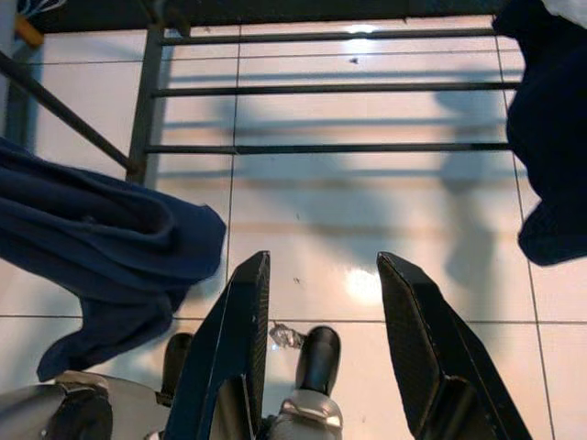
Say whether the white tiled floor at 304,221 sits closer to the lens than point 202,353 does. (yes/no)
no

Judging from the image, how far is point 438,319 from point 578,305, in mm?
~750 millimeters

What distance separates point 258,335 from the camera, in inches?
~3.2 inches

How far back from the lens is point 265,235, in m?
~0.704 meters

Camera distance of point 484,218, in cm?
~69.0 centimeters

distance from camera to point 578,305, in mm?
~642 millimeters

